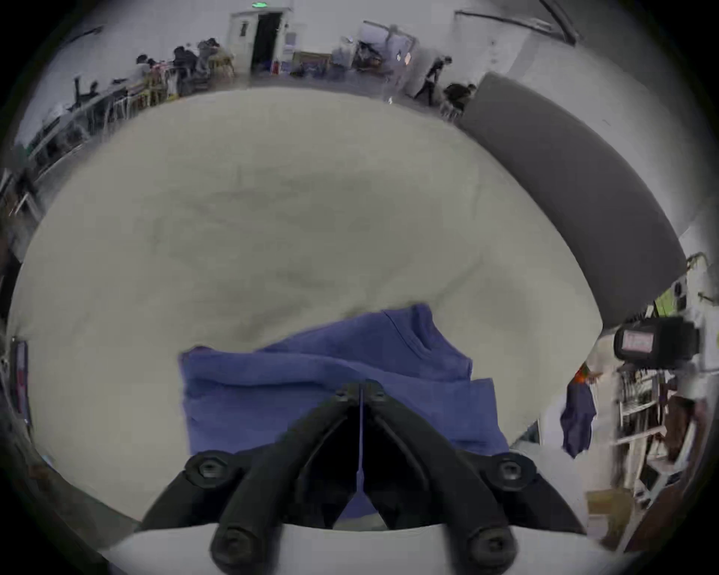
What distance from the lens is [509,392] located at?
9.03 inches

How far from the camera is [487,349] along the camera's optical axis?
9.93 inches

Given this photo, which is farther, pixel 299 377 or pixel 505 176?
pixel 505 176

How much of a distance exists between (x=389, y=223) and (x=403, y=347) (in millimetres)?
195

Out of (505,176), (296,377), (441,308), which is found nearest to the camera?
(296,377)

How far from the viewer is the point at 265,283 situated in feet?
0.718

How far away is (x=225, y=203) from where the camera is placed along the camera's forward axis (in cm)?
26.0

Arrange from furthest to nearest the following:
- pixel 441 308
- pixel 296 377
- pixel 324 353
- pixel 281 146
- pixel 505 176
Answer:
pixel 505 176 → pixel 281 146 → pixel 441 308 → pixel 324 353 → pixel 296 377

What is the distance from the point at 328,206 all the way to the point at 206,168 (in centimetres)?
26.4

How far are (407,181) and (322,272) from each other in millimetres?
289

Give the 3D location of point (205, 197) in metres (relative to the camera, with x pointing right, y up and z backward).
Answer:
(-0.241, 0.143, -0.258)

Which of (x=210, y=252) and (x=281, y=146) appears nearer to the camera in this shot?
(x=210, y=252)

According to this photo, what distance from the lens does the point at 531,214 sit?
55.5 centimetres

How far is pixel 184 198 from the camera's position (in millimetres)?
246

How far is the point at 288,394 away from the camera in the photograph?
0.120 meters

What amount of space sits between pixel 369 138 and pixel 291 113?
0.271 metres

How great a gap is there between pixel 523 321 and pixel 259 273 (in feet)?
1.355

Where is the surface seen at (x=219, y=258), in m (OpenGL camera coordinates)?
(-0.167, 0.035, -0.217)

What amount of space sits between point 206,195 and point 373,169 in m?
0.312

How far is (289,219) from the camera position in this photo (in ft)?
0.889

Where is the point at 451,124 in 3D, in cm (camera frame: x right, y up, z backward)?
(53.5, 95.7, -92.6)

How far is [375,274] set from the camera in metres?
0.260
